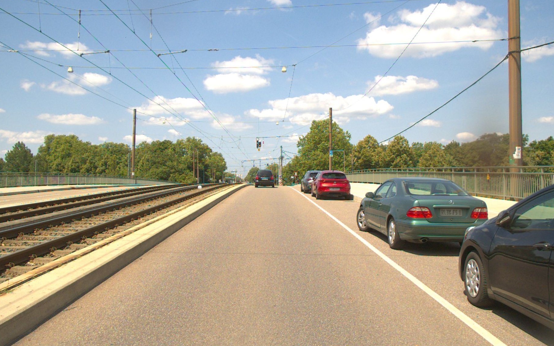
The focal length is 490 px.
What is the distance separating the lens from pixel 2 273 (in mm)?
6498

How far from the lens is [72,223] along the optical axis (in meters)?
12.4

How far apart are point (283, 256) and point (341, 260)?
3.36 feet

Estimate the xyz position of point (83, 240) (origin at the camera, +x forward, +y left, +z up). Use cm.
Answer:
(922, 362, -121)

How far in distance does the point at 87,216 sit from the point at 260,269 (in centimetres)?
812

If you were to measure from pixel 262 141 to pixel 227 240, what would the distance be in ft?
217

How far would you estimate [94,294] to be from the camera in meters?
5.94

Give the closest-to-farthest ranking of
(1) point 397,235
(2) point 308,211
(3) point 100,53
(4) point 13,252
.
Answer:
1. (4) point 13,252
2. (1) point 397,235
3. (2) point 308,211
4. (3) point 100,53

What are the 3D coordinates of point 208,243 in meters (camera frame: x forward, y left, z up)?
(10.05, 1.40, -1.37)

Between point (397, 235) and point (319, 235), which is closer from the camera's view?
point (397, 235)

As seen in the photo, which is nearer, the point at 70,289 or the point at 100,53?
the point at 70,289

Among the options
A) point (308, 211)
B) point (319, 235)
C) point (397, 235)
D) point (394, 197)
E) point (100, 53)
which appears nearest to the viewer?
point (397, 235)

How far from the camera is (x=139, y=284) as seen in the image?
6.42m

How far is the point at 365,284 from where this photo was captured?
667 cm

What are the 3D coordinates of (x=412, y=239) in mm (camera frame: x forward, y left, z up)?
(9119, -2507, -1187)

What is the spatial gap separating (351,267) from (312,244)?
2323 mm

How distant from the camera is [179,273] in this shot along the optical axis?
7211mm

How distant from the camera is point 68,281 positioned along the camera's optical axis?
569 centimetres

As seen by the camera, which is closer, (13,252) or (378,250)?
(13,252)

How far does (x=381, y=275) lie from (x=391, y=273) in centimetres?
27

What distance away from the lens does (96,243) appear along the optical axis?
8896 millimetres

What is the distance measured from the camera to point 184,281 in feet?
21.9

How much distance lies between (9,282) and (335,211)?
13.0 meters
